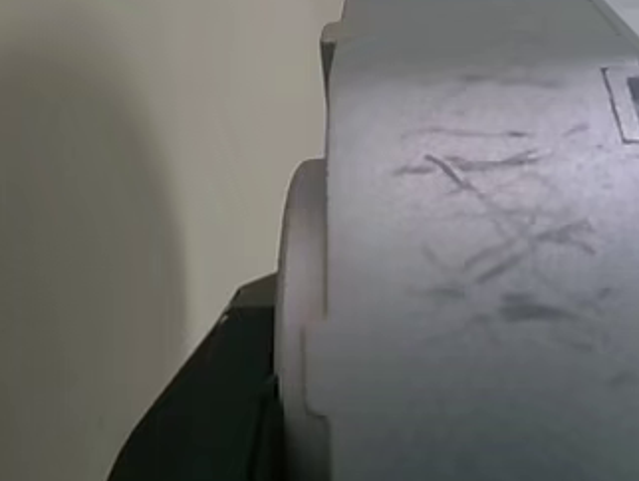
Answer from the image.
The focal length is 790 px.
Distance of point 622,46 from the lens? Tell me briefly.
The depth is 7.3 cm.

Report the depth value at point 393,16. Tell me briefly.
Depth: 8.7 cm.

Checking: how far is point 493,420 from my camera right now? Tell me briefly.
6.0 cm.

